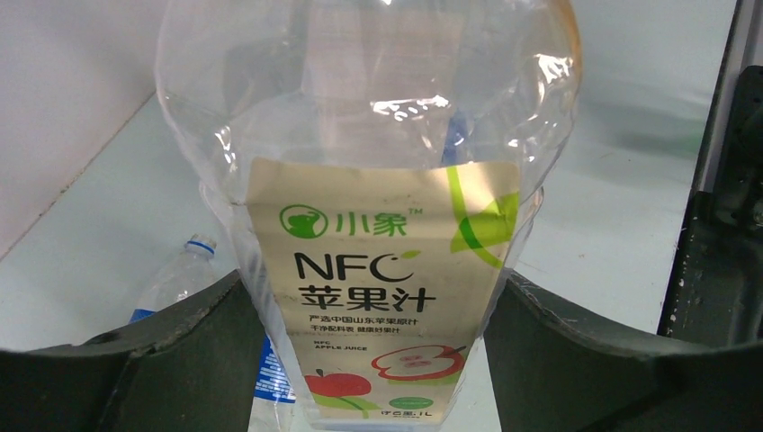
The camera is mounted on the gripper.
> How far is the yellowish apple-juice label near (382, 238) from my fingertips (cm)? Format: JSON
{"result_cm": 6.8}
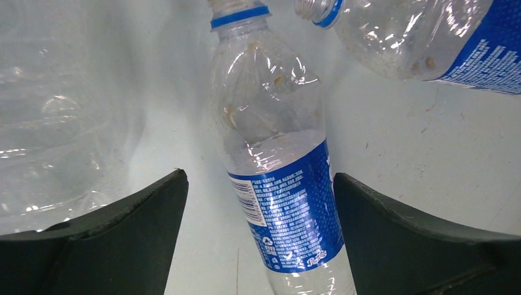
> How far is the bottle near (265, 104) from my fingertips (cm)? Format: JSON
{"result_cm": 4.2}
